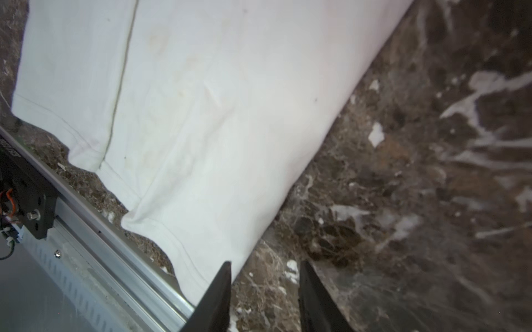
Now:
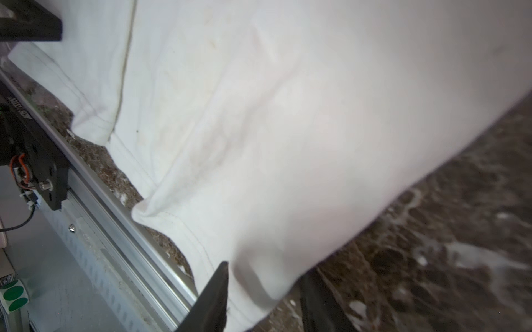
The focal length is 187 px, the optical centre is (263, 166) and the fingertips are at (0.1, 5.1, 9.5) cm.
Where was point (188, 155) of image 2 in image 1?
[166, 170]
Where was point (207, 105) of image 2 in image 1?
[178, 135]
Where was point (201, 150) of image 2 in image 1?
[175, 165]
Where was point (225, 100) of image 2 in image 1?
[189, 130]
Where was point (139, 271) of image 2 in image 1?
[125, 282]
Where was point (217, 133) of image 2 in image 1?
[186, 152]
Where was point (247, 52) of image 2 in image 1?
[202, 100]
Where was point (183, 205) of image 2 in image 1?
[164, 210]
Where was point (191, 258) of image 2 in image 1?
[172, 255]
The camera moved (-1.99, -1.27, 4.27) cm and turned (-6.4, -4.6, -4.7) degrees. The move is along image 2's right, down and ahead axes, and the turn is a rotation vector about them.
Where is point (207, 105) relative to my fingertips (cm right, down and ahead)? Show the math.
In image 1: (178, 135)
Lens distortion: small, but non-square pixels can throw off triangulation
Depth by eye: about 8.3 cm
Right of the camera: about -2.5 cm
Down from the camera: about -2.5 cm
Offset = (right, down, depth) - fingertips = (-2.5, -2.5, 8.3) - (0.1, 5.1, 9.5) = (-2.6, -7.6, -1.2) cm
Between the fingers? no
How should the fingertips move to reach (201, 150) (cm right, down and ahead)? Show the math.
In image 1: (175, 165)
Lens distortion: small
With the camera's turn undone = (175, 165) rotated by (6.4, 4.6, 4.7) degrees = (193, 138)
Disparity in y = 138 - 150 = -12 px
Pixels from centre = 138 - 166 = -28 px
Depth = (focal length * move down - pixels from centre * move ahead) / disparity = (187 * (-1.27) - (-28) * 4.27) / (-12) = (-237.49 - (-119.56)) / (-12) = -117.93 / (-12) = 9.8 cm
Right of the camera = (x - centre x) * depth / focal length = (201 - 263) * 9.8 / 187 = -3.2 cm
Down from the camera = (y - centre y) * depth / focal length = (150 - 166) * 9.8 / 187 = -0.8 cm
Offset = (right, down, depth) - fingertips = (-3.2, -0.8, 9.8) - (0.1, 5.1, 9.5) = (-3.3, -5.9, 0.3) cm
Between the fingers? no
